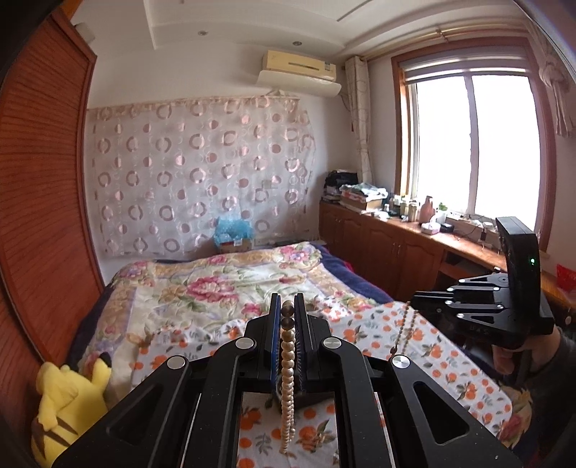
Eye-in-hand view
Prompt: i need the depth for the spot at <424, 180>
[cm] No need to be exact. Write numbers in words.
Response: One hundred seventy-two centimetres

Prompt: Tell me how far into the scene the spot at <389, 179> sits, measured from the camera. [cm] No need to be exact. Write numbers in words.
Response: One hundred ninety-six centimetres

Prompt: I wonder if the spot at <160, 100> is further away from the camera than the spot at <415, 307>.
Response: Yes

Prompt: Compared with the spot at <261, 211>, is the spot at <376, 296> farther from the camera?
Response: No

Prompt: What's the camera's distance to the spot at <324, 108>? [cm] No need to be exact. Write numbers in words.
Response: Two hundred nine centimetres

